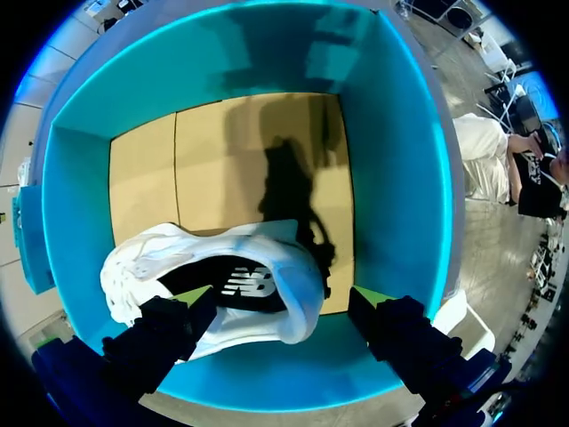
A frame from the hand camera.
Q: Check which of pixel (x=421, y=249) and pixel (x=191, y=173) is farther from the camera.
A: Pixel (x=191, y=173).
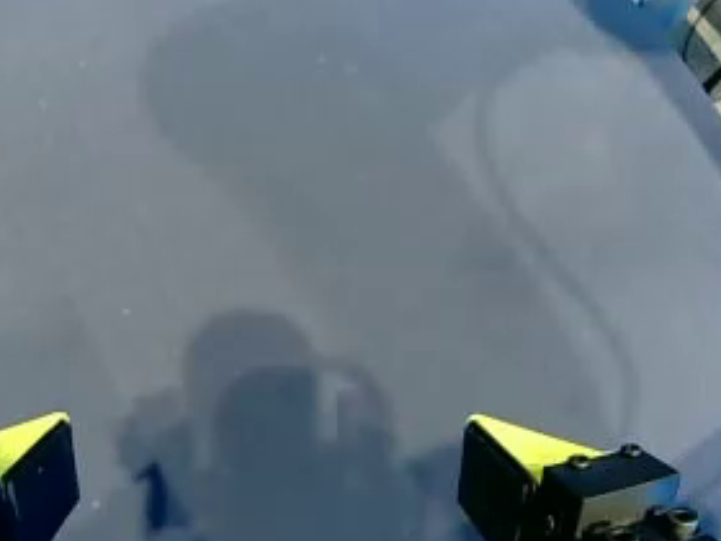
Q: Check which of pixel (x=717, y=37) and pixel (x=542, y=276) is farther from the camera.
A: Pixel (x=717, y=37).
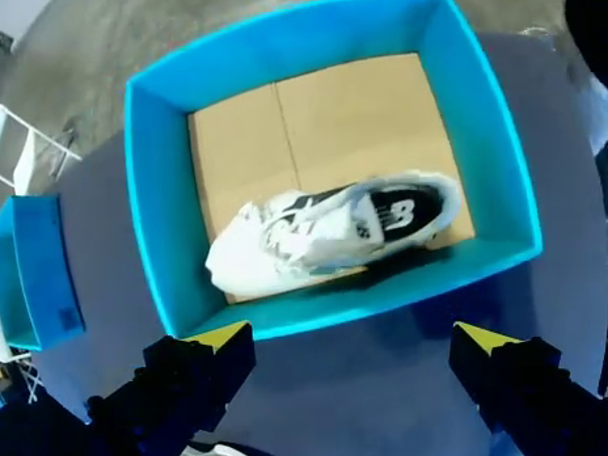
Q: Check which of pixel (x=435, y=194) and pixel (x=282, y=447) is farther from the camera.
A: Pixel (x=282, y=447).
